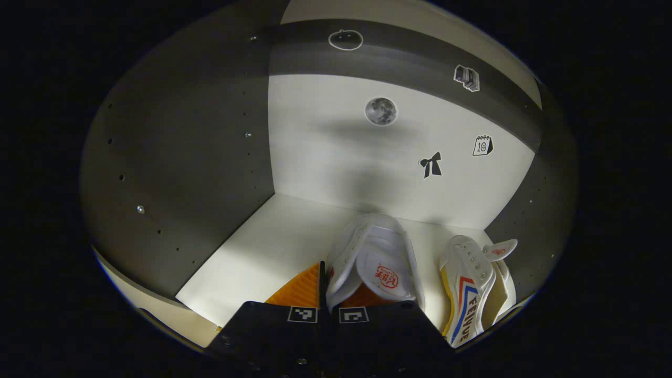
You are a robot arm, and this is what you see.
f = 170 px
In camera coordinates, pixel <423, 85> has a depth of 14.6 cm.
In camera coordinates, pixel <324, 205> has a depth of 31.0 cm.
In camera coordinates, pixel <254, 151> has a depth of 22.2 cm.
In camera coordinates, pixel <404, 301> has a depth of 6.4 cm.
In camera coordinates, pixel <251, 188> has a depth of 23.9 cm.
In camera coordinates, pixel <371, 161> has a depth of 24.4 cm.
